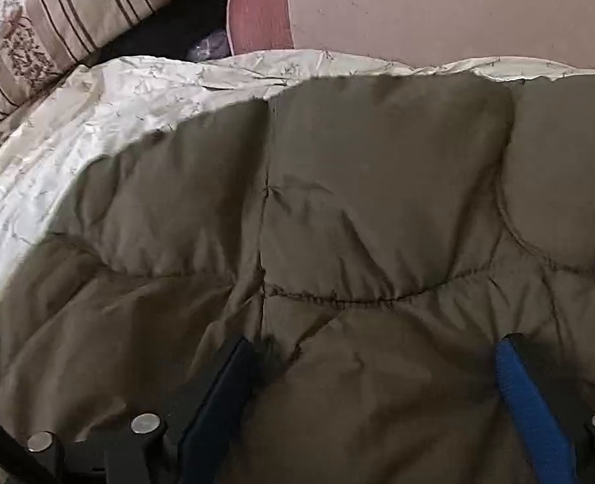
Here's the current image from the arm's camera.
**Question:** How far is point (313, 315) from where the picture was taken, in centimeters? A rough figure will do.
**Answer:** Point (313, 315) appears at a camera distance of 12 cm.

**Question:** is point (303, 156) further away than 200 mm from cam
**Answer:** No

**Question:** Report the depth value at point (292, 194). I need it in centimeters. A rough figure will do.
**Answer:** From the viewpoint of this photo, point (292, 194) is 15 cm away.

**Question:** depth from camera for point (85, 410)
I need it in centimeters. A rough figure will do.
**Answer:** The camera is separated from point (85, 410) by 11 cm.

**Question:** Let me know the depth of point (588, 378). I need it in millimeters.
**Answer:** The estimated depth of point (588, 378) from the camera is 88 mm.

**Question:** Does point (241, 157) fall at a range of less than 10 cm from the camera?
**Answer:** No

